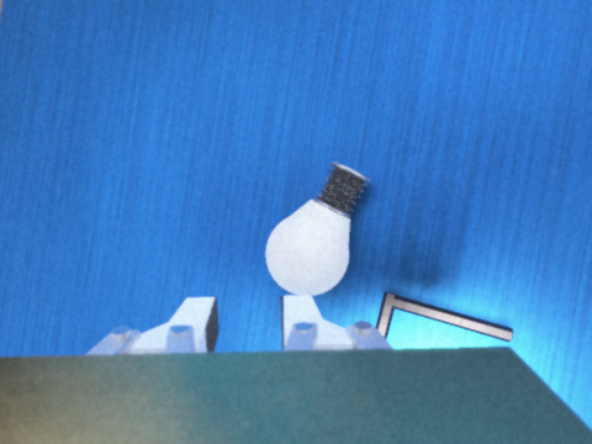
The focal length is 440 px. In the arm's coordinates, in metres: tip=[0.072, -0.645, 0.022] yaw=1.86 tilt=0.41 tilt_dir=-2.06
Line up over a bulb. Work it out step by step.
Bulb: pixel (316, 237)
Going straight down, the gripper lands at: (294, 292)
Gap right in the image ≈ 0.017 m
Gap up in the image ≈ 0.024 m
Image right, in the arm's axes = (cos(yaw), sin(yaw)) = (cos(1.86), sin(1.86)) = (-0.285, 0.958)
Image up, in the arm's axes = (-sin(yaw), cos(yaw)) = (-0.958, -0.285)
Move = gap right × image right + gap up × image up = 0.017 × (-0.285, 0.958) + 0.024 × (-0.958, -0.285) = (-0.028, 0.009) m
Target = tip + move = (0.072, -0.645) + (-0.028, 0.009) = (0.044, -0.636) m
Distance to move = √((-0.028)² + 0.009²) = 0.029 m
Lined up before moving (within 0.02 m)? 0.029 ≥ 0.02, so no
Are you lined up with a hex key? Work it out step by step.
Hex key: pixel (438, 316)
Going straight down, the gripper lands at: (294, 292)
Gap right in the image ≈ 0.058 m
Gap up in the image ≈ -0.007 m
Image right, in the arm's axes = (cos(yaw), sin(yaw)) = (cos(1.86), sin(1.86)) = (-0.285, 0.958)
Image up, in the arm's axes = (-sin(yaw), cos(yaw)) = (-0.958, -0.285)
Move = gap right × image right + gap up × image up = 0.058 × (-0.285, 0.958) + (-0.007) × (-0.958, -0.285) = (-0.010, 0.058) m
Target = tip + move = (0.072, -0.645) + (-0.010, 0.058) = (0.062, -0.587) m
Distance to move = √((-0.010)² + 0.058²) = 0.059 m
Lined up (within 0.02 m)? 0.059 ≥ 0.02, so no
